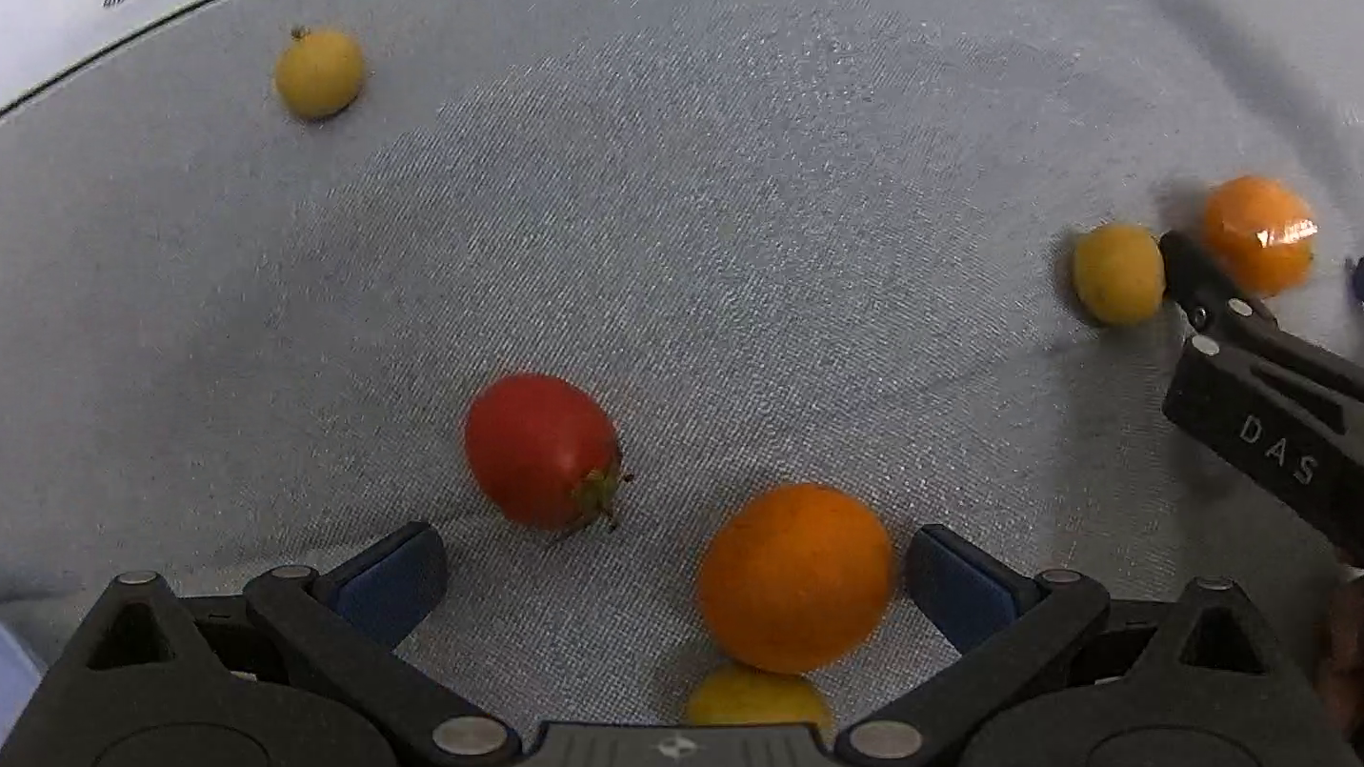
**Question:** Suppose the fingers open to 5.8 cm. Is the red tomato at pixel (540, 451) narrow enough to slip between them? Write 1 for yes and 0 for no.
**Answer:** 1

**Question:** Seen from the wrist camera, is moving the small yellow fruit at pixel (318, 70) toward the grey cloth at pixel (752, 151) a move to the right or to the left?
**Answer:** right

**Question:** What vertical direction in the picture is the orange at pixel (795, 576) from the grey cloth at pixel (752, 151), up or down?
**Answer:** down

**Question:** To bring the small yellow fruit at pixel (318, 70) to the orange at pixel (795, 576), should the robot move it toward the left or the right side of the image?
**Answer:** right

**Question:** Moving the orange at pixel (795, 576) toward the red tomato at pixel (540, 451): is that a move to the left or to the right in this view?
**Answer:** left

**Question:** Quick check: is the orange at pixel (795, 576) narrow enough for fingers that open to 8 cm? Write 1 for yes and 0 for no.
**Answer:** 1

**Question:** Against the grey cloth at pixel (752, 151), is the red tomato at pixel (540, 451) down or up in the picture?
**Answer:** down

